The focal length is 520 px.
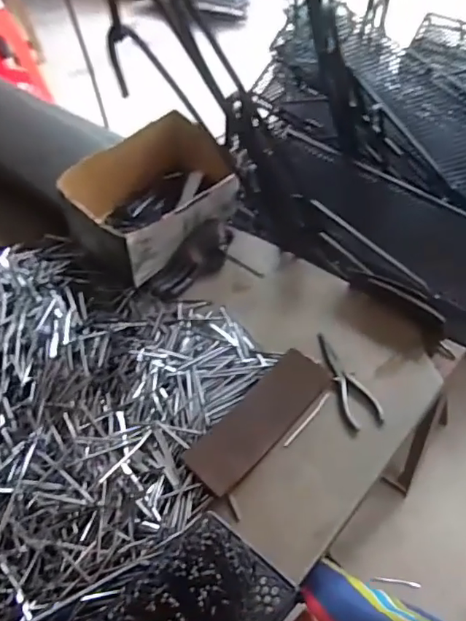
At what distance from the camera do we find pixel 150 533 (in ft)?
2.02

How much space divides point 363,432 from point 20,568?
1.498 feet

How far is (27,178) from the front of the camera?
1.10 m

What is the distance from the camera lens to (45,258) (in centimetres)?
100.0

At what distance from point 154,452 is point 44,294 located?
0.32m

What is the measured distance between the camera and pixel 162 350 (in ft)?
2.69

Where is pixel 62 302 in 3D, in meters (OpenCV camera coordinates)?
(-0.255, 0.000, 0.861)

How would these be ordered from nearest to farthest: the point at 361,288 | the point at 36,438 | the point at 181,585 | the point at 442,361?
1. the point at 181,585
2. the point at 36,438
3. the point at 442,361
4. the point at 361,288

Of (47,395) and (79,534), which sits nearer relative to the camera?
(79,534)

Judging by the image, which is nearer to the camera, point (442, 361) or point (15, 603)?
point (15, 603)

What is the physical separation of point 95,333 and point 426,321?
516 mm

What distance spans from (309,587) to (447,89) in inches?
36.44

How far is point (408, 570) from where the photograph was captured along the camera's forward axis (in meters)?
1.00

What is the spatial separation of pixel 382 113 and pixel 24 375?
0.67m

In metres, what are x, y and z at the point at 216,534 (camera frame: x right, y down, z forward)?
(-0.018, 0.240, 0.523)

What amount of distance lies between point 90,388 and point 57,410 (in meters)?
0.05

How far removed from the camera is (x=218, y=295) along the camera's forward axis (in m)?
0.92

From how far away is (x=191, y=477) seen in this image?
2.228ft

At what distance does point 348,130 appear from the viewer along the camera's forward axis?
945mm

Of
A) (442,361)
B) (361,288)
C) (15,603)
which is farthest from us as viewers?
(361,288)

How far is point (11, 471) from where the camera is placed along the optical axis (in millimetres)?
653

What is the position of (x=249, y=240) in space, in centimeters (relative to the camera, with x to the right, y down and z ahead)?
(3.5, -11.6, 98.4)
